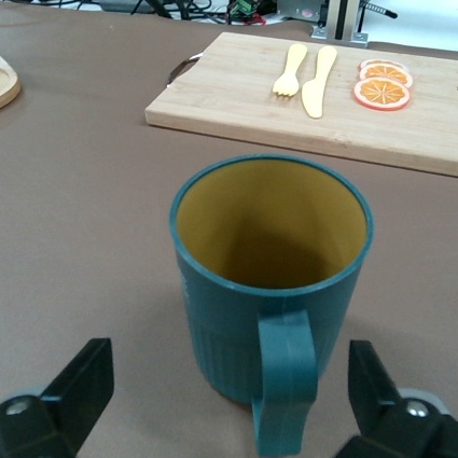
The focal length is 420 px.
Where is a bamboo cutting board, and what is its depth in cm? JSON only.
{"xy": [443, 133], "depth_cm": 38.1}
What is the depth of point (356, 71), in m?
0.482
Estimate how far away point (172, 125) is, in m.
0.401
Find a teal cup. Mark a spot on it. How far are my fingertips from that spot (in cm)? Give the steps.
Where the fingertips would meet: pixel (230, 365), depth ≈ 16.4 cm
Teal cup: pixel (271, 230), depth ≈ 22.9 cm
Forward = object depth - fingertip depth = 22.9 - 16.4 = 6.5 cm
Right of the fingertips ≈ 1.8 cm
Down from the fingertips ≈ -5.0 cm
Distance = √(forward² + right² + down²) = √(6.5² + 1.8² + (-5.0)²) = 8.4 cm
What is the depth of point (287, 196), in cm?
21.2
